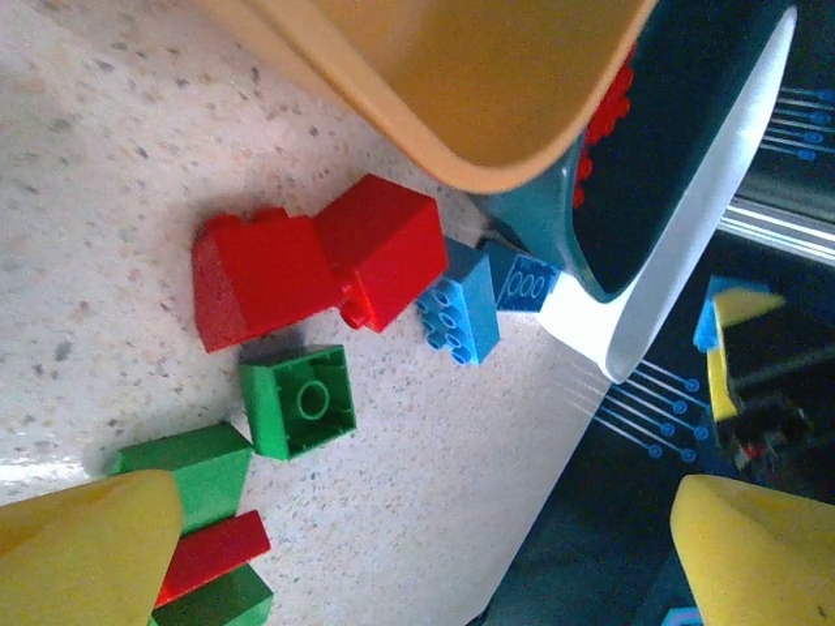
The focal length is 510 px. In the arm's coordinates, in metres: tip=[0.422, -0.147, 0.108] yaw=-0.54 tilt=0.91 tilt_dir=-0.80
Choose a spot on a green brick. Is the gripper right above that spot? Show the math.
Green brick: at (300, 398)
Going straight down, the gripper lands at: (161, 301)
Offset right in the image ~ 0.024 m
Offset up in the image ~ -0.045 m
Image right, in the arm's axes = (cos(yaw), sin(yaw)) = (cos(-0.54), sin(-0.54)) = (0.858, -0.514)
Image up, in the arm's axes = (-sin(yaw), cos(yaw)) = (0.514, 0.858)
Move = offset right * image right + offset up * image up = 0.024 * (0.858, -0.514) + (-0.045) * (0.514, 0.858) = (-0.003, -0.051) m
New position = tip + move = (0.422, -0.147) + (-0.003, -0.051) = (0.419, -0.198) m
Distance to move = sqrt((-0.003)**2 + (-0.051)**2) = 0.051 m
Lined up (within 0.02 m)? 0.051 >= 0.02, so no
